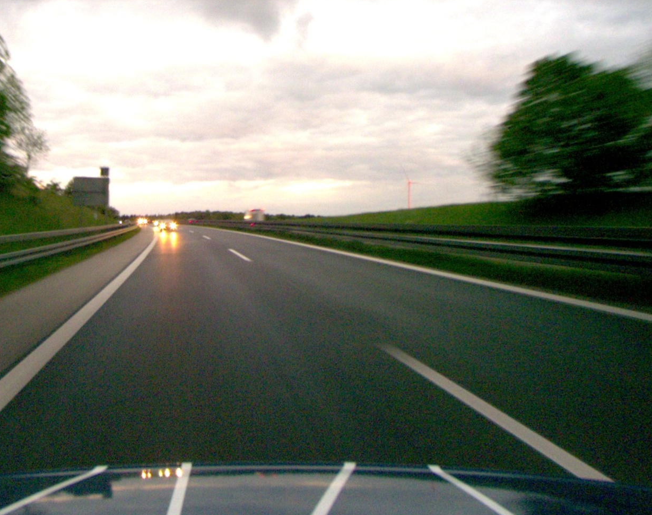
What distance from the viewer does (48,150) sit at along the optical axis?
4974cm

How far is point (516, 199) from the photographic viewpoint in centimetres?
4624

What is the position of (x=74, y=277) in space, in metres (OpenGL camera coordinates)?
(-7.17, -0.66, -12.56)

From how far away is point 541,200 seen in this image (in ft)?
131

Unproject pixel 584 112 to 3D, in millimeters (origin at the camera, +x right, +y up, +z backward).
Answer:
(16273, 9843, -37855)

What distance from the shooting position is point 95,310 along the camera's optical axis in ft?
26.9

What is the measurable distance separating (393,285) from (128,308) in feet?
18.7

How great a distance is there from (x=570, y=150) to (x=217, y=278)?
95.8 feet

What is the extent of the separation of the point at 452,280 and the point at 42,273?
10.4 metres

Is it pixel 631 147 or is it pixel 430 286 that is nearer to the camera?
pixel 430 286

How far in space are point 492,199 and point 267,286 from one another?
44.8 meters

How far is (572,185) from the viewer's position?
36.5 meters

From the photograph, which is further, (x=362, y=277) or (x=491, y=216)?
(x=491, y=216)

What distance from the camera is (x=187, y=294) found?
1009cm

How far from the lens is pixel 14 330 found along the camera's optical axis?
256 inches

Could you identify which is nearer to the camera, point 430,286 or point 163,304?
point 163,304

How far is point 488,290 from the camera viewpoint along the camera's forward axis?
10599mm

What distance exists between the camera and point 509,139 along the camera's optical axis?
38570 mm

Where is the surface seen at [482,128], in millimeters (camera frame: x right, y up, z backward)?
(12560, 11221, -46590)

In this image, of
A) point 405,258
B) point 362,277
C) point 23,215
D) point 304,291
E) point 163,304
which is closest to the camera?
point 163,304

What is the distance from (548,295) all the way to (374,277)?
3631mm

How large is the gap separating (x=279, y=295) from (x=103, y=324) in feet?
12.6

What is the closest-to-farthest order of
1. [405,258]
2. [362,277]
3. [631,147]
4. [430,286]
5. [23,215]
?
[430,286], [362,277], [405,258], [23,215], [631,147]
